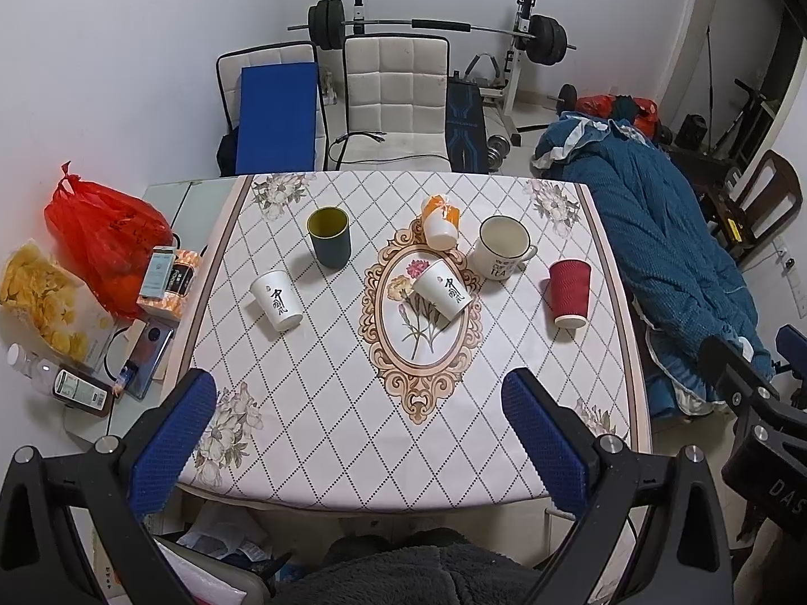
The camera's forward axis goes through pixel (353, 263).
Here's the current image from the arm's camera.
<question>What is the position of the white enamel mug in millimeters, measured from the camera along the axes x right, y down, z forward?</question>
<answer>[242, -35, 549]</answer>
